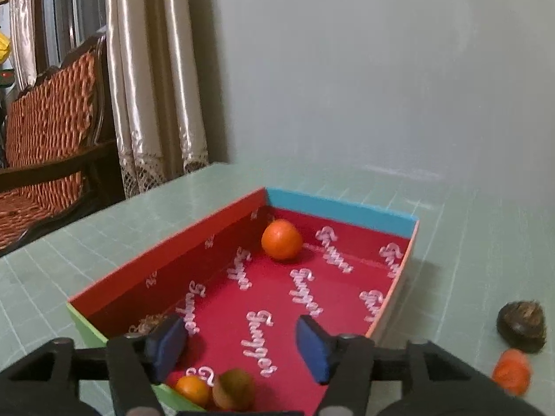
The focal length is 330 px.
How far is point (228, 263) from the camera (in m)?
0.317
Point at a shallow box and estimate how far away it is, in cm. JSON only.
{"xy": [161, 254], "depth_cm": 24.9}
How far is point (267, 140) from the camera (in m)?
0.643
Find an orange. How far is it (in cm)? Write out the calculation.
Position in the image: (282, 240)
Endpoints: (265, 229), (300, 254)
Size in the image = sqrt((300 - 265)^2 + (254 - 229)^2) = 43 px
Real size: about 4.0 cm
Depth = focal length * real size / size in the image = 330 * 4.0 / 43 = 30.7 cm
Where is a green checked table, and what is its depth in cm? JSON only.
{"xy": [469, 227], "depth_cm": 34.3}
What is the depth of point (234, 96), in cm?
65.0
